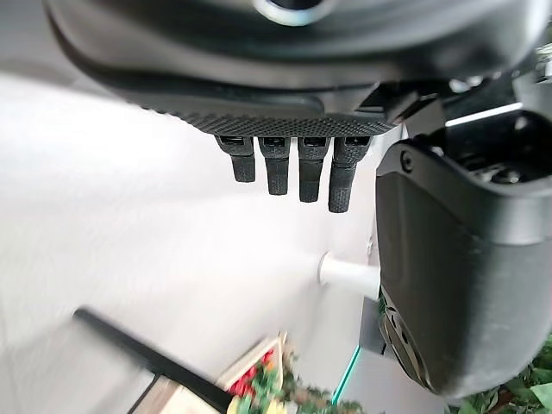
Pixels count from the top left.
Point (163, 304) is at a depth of 82.8 centimetres.
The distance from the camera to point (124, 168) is 68.6 centimetres.
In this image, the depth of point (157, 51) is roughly 4.4 centimetres.
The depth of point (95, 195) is 63.5 centimetres.
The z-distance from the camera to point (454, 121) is 5.1 centimetres.
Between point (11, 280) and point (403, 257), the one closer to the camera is point (403, 257).
